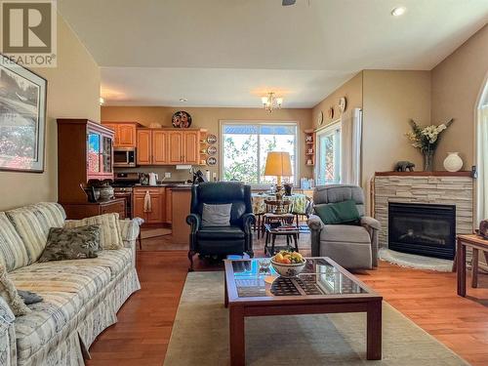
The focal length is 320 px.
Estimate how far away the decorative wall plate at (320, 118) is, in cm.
685.9
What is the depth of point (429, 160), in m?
4.871
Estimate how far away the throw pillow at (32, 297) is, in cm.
171.9
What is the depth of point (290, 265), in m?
2.326
